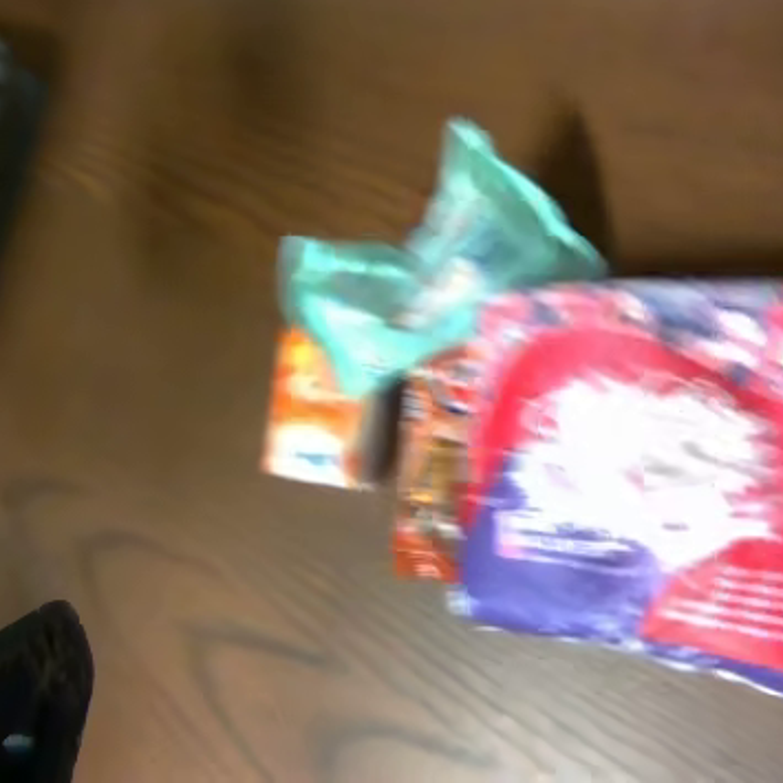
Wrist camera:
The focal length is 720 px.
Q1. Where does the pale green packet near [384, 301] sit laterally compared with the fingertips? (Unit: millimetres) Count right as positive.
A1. -18

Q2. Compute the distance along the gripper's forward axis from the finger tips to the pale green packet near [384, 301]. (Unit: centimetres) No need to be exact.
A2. 21

